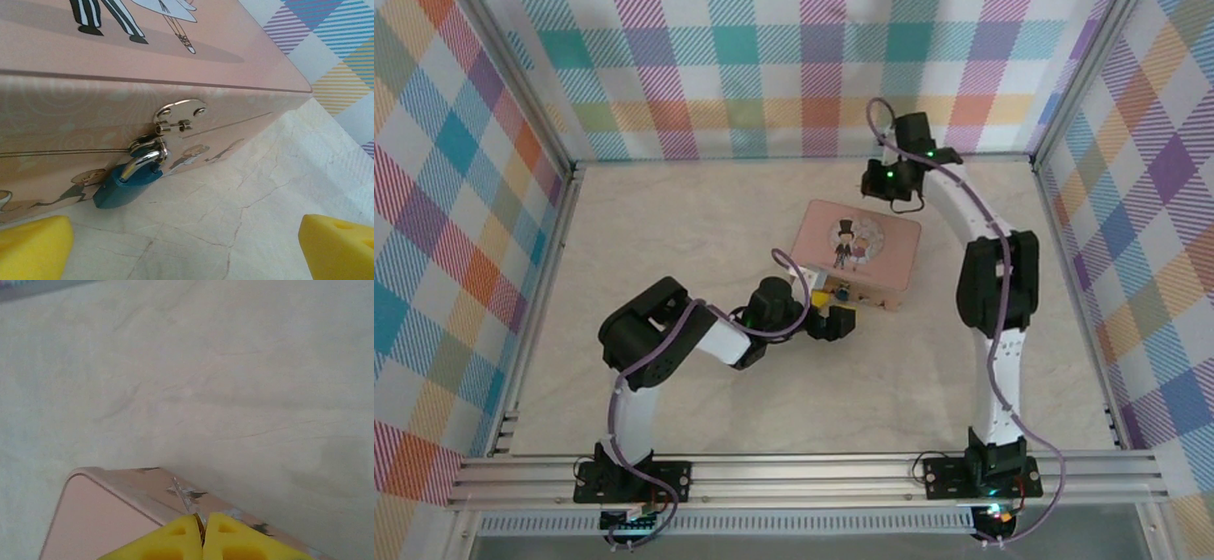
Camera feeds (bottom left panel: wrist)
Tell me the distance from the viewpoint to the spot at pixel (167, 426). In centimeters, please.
24.9cm
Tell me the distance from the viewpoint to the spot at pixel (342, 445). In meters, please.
0.184m
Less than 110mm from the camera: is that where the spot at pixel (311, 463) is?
No
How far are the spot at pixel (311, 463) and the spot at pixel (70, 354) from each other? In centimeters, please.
26.9cm
